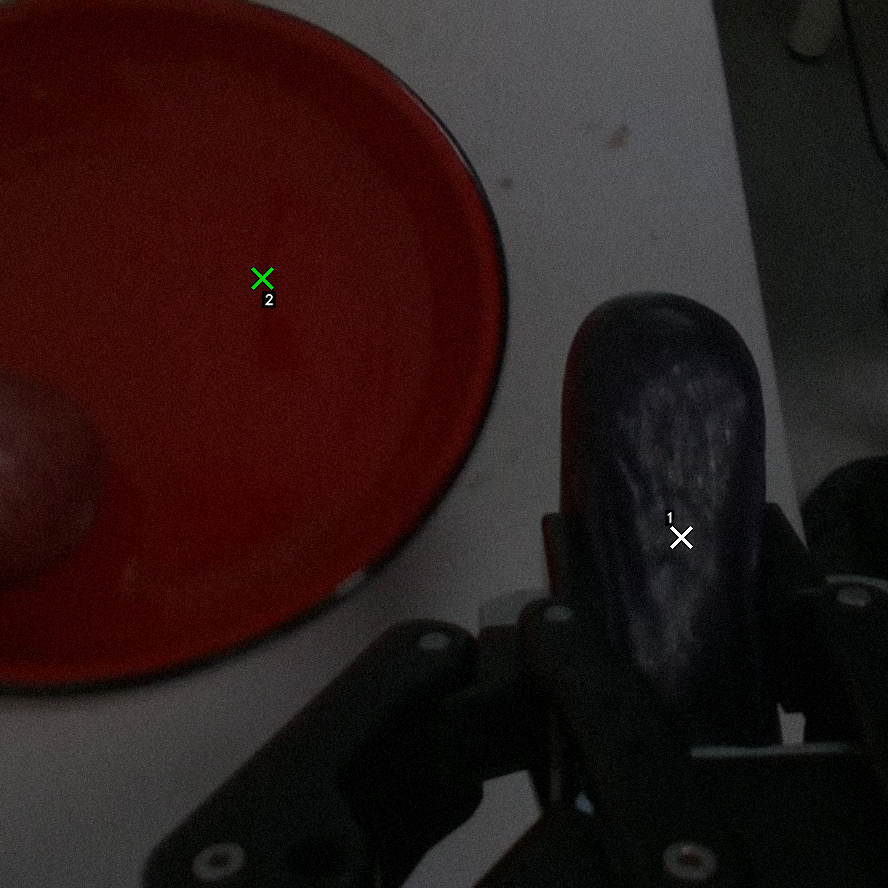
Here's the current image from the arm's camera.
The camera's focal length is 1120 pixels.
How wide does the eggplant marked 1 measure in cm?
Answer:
3
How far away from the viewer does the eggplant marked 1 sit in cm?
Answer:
18
